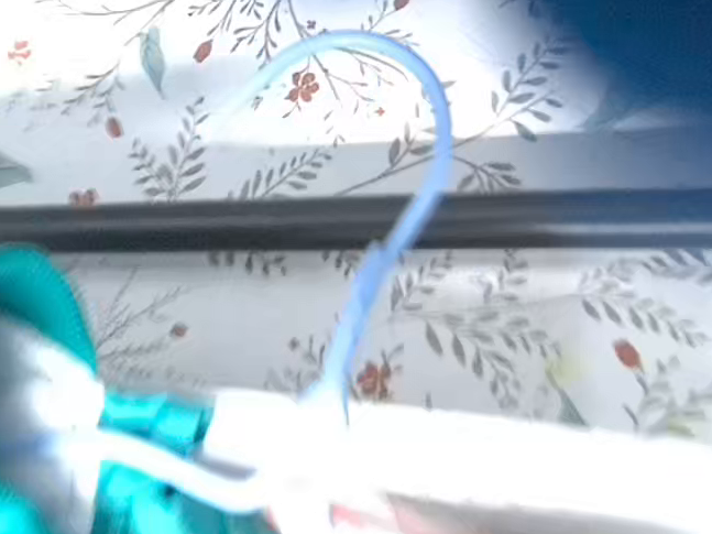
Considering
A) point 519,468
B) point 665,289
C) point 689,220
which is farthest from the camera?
point 665,289

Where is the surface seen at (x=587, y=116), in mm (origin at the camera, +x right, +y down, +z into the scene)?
(81, -52, 293)

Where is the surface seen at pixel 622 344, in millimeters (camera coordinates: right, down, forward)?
(88, 24, 279)

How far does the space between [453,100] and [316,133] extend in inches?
2.14

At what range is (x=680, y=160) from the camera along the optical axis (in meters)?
0.29

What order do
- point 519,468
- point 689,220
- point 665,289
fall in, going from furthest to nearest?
1. point 665,289
2. point 689,220
3. point 519,468

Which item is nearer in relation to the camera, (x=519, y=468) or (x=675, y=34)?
(x=519, y=468)

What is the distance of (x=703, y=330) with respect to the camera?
0.28 m

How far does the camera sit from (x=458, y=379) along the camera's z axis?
0.28 m

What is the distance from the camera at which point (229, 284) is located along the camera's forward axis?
0.30 m

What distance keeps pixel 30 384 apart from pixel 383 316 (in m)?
0.15

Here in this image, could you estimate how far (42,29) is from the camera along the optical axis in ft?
1.06

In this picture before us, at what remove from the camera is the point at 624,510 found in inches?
6.90

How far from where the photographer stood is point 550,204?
0.26 metres

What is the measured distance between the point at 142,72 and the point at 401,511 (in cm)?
21.3

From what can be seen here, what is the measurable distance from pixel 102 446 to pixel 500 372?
15.8 cm

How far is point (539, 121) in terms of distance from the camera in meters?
0.29

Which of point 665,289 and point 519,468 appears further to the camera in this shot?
point 665,289

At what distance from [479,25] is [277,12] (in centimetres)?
8.2

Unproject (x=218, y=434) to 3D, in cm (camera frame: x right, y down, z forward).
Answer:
(-3.4, 3.7, 17.5)

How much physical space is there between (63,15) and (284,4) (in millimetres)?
106

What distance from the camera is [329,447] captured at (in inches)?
6.91
